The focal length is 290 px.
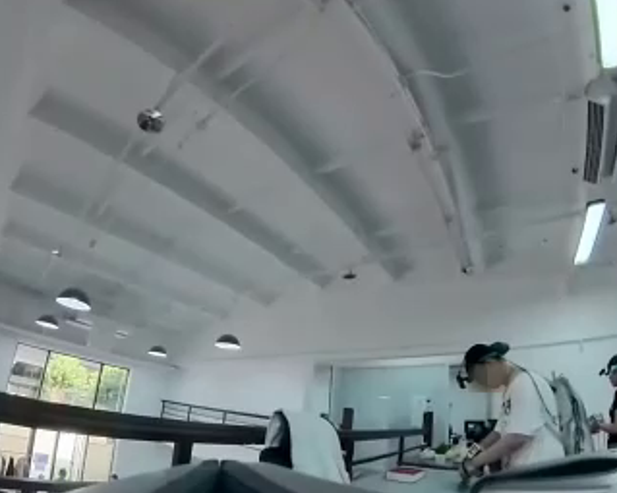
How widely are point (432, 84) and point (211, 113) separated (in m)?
1.684

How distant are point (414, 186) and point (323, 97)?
1388mm

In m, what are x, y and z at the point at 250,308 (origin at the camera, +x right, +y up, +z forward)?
(-1.092, -1.187, 5.515)

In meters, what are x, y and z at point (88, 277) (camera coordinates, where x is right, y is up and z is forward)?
(-3.885, -0.411, 4.226)

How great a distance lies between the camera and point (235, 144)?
2859 millimetres

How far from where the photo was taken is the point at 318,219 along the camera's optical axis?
3.862 meters

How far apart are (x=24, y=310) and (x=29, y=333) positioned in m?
0.509

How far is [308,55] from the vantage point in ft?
6.921

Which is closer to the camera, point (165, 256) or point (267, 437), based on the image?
point (267, 437)

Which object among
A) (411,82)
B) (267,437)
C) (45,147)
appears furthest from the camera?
(45,147)

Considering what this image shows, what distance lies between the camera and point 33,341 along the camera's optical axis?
11.150 feet

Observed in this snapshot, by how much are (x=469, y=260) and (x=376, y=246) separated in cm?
125.6

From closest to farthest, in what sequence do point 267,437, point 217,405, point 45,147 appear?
point 267,437
point 45,147
point 217,405

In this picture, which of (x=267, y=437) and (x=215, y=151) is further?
(x=215, y=151)

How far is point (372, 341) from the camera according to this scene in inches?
173.08

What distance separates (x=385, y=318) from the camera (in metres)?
4.517

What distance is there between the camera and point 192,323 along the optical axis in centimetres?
537.0

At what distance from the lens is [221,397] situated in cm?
460.3

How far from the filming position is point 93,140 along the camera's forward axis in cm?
242.0

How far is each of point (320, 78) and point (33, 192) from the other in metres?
3.562

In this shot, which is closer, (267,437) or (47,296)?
(267,437)

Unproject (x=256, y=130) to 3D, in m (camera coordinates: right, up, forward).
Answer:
(-0.408, 1.013, 2.517)

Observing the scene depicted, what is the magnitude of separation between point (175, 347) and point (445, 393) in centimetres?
469.6
